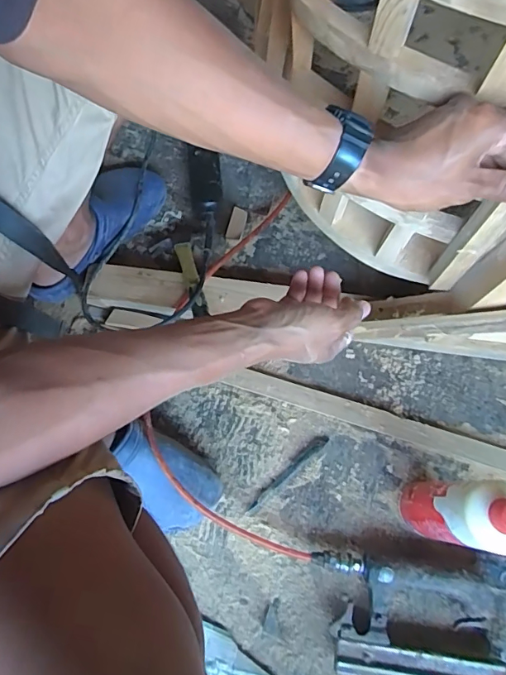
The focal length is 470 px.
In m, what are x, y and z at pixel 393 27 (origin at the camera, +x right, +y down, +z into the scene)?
(0.104, -0.232, 0.345)

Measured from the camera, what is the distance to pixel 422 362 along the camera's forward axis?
68.1cm

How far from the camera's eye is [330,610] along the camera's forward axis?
1.928 ft

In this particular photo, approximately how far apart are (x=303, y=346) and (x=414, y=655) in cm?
40.5

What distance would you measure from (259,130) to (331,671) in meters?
0.598

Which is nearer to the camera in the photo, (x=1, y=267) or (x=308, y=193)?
(x=1, y=267)

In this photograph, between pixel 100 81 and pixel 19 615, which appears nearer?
pixel 19 615

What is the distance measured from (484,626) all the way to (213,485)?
347 millimetres

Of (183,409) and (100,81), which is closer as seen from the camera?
(100,81)

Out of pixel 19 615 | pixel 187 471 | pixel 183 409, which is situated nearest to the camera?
pixel 19 615

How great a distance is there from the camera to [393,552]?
587mm

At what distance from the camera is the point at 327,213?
57.6 cm

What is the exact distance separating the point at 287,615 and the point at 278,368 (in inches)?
11.96

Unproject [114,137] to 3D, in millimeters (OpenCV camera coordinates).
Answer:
(-234, -336, 754)

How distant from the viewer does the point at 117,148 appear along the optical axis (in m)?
0.751

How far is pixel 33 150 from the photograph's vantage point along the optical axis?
1.324 ft

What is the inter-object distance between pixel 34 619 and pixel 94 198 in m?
0.524

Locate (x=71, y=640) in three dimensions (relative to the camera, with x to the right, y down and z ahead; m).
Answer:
(-0.089, 0.147, 0.228)

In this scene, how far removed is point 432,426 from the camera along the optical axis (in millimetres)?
646

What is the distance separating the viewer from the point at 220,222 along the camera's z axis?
0.724 m

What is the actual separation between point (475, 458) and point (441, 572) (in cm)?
15.3

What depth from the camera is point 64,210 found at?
1.473 ft

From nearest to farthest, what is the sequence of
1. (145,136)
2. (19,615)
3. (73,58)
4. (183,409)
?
1. (19,615)
2. (73,58)
3. (183,409)
4. (145,136)
